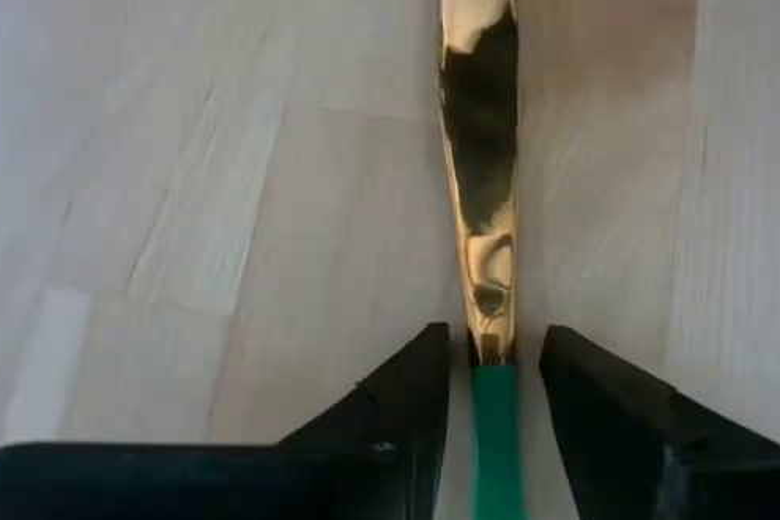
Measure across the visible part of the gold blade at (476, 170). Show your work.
Real size: about 1.4 cm
Endpoints: (448, 170), (516, 170)
Size in pixels = 516 - 448 = 68 px
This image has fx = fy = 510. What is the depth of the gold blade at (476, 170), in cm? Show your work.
Depth = focal length * real size / size in pixels = 510 * 1.4 / 68 = 10.5 cm
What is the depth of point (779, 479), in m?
0.041
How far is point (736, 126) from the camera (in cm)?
11.8
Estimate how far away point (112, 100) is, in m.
0.126
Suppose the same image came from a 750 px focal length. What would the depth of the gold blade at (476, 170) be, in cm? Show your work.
Depth = focal length * real size / size in pixels = 750 * 1.4 / 68 = 15.4 cm
